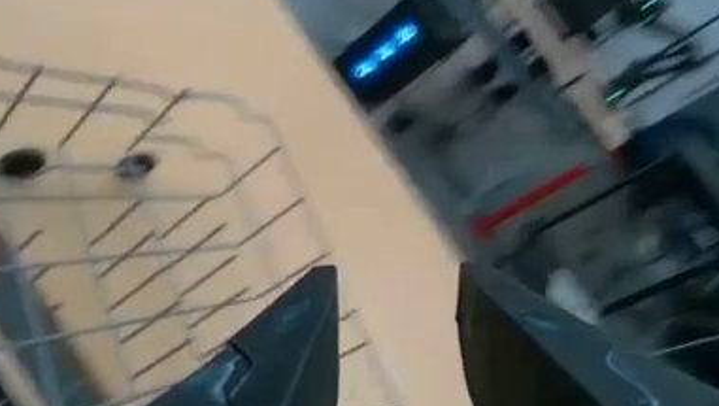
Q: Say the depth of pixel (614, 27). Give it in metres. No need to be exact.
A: 2.7
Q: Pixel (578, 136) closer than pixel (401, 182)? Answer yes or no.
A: no
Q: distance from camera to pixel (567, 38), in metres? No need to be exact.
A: 2.5
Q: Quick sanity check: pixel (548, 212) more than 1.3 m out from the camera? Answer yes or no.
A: yes
